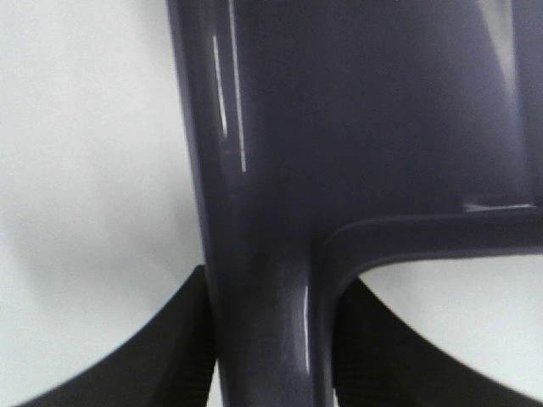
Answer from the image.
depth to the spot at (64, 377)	14.4 cm.
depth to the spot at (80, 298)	13.4 cm.
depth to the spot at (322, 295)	12.6 cm.
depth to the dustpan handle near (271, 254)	12.9 cm.
